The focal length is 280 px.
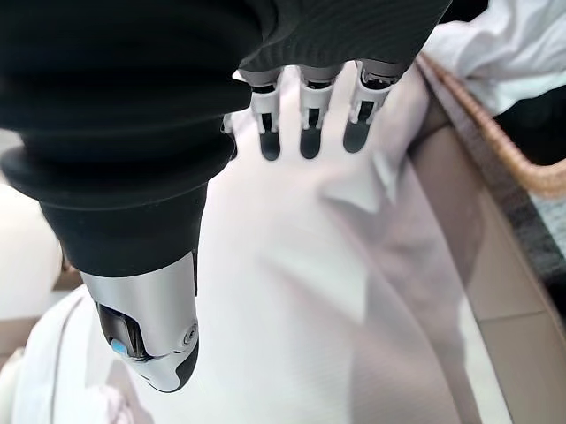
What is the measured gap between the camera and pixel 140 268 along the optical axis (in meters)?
0.08

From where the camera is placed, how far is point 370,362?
231 millimetres

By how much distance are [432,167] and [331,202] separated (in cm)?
13.6

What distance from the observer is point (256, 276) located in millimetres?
253

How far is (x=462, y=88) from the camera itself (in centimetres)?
30.8

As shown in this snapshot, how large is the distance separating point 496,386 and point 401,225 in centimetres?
16.7

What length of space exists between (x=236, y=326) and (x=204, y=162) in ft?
0.67

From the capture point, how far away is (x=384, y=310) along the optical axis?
25.8 cm

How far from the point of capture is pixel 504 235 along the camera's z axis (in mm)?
287

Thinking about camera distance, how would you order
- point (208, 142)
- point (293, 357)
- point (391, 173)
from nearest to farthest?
point (208, 142) → point (293, 357) → point (391, 173)

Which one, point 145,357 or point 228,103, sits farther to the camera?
point 145,357

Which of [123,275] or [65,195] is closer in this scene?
[65,195]

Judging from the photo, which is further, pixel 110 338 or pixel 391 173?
pixel 391 173

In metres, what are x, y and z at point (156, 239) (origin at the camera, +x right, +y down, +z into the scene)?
(-0.031, 0.004, 0.075)

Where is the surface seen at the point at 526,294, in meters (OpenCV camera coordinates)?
(0.241, 0.066, 0.261)

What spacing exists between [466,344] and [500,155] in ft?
0.61

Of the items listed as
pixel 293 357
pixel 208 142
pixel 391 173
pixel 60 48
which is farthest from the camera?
pixel 391 173

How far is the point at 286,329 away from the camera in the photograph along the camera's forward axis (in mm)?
233

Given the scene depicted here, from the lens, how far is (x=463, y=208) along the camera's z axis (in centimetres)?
29.6

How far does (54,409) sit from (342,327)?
26.25 inches

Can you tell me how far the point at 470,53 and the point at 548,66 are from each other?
7.2 centimetres

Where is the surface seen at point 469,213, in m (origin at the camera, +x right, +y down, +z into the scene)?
(0.207, -0.012, 0.293)

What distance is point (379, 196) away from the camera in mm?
324
